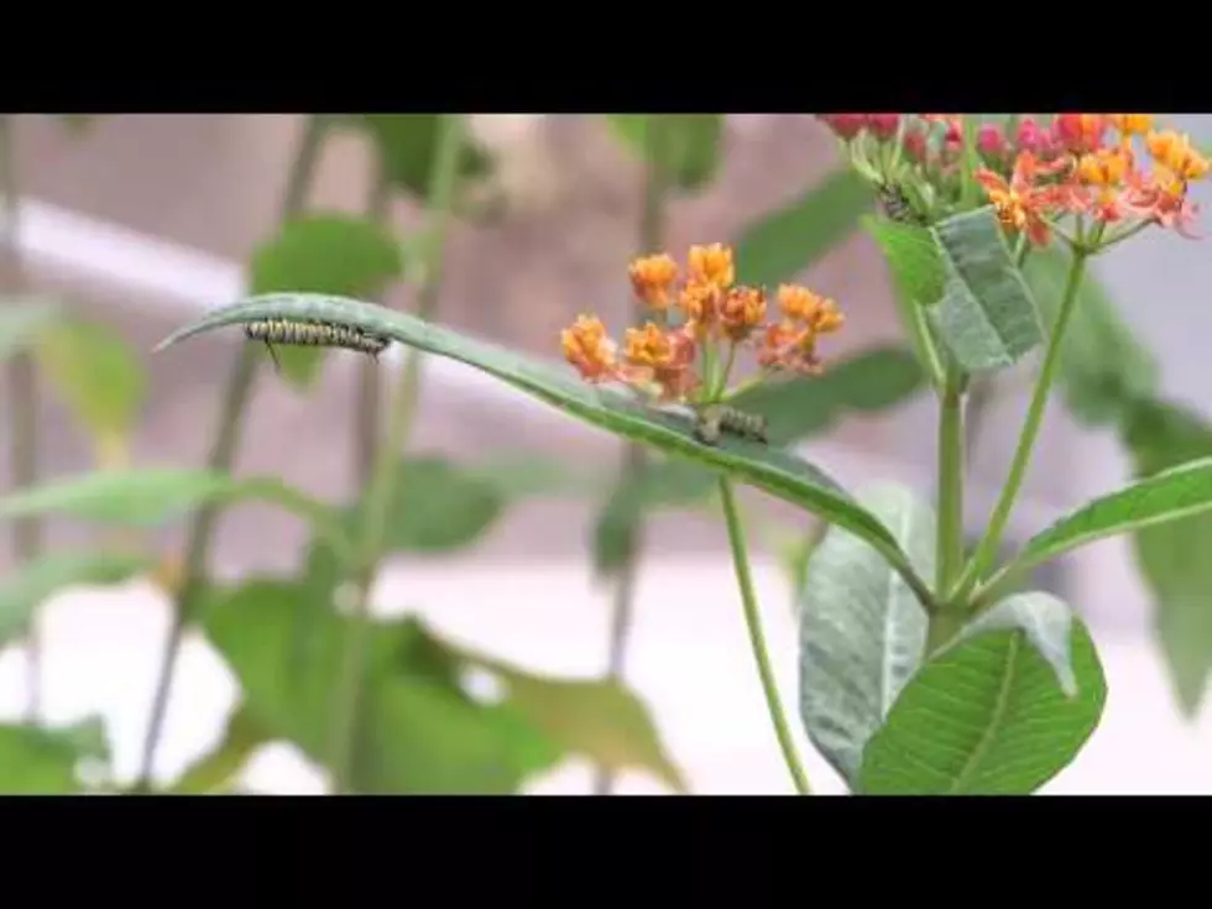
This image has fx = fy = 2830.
Input: Let's figure out how wide the monarch caterpillar located at <313, 337> is.
Output: 0.4 centimeters
Input: Give the true size of the monarch caterpillar located at <313, 337> along its longest axis.
Output: 2.3 centimeters
Input: What would a ruler say the orange flower cluster located at <699, 328> is, lengthwise?
Output: 4.7 centimeters
Input: Can you estimate how long the broad green leaf located at <584, 406> is?
Output: 12.5 centimeters
